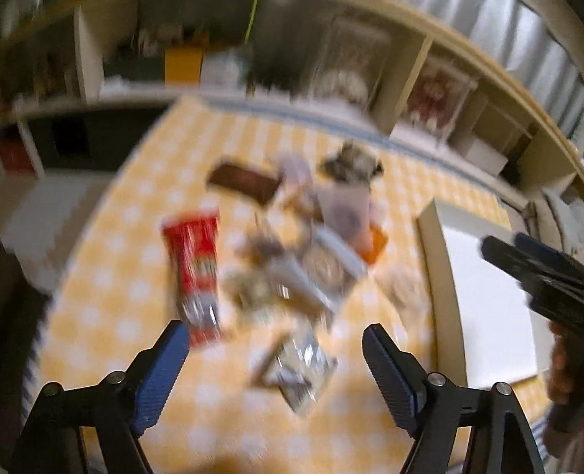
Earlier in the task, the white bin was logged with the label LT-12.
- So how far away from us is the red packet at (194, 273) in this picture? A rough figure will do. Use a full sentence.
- From the look of it, the red packet at (194, 273) is 226 mm from the camera.
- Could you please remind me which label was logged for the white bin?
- The white bin was logged with the label LT-12.
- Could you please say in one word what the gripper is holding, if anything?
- Nothing
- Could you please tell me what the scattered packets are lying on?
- A checked tablecloth
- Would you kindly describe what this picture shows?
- A robot's view looks down on a table where various packets and small items are scattered beside a white bin, with dark gripper parts visible at the bottom and another at the right.
